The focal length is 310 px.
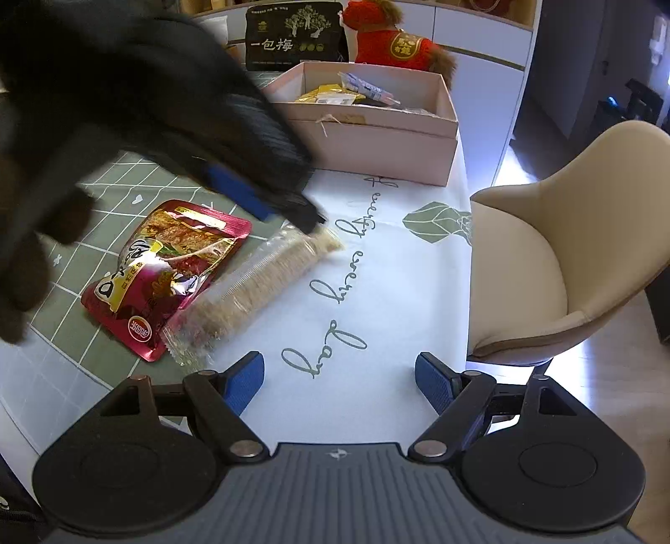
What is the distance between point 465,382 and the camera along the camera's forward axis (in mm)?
94

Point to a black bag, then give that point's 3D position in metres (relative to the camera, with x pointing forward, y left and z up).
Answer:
(292, 37), at (0.492, 0.095, 0.506)

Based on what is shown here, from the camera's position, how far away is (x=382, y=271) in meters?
0.208

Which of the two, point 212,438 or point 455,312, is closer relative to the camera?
point 212,438

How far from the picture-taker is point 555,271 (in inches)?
25.64

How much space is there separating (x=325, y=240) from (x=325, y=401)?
0.109 metres

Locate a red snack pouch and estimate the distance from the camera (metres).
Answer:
(167, 272), 0.192 metres

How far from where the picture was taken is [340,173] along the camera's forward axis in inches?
11.12

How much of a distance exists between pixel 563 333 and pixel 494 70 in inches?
44.79

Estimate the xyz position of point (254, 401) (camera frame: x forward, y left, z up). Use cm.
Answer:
(15.3, 4.5, -6.3)

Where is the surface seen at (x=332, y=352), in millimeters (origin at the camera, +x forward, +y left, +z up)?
(172, 4, -39)

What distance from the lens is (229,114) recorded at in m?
0.072

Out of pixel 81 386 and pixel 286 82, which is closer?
pixel 81 386

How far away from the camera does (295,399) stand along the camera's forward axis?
155 millimetres

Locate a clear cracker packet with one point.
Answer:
(260, 285)

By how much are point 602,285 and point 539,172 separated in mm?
1742

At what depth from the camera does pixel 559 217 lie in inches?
25.68

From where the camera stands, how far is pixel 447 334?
17.4cm

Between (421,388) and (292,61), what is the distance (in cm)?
65.7

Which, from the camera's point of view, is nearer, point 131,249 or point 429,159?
point 131,249
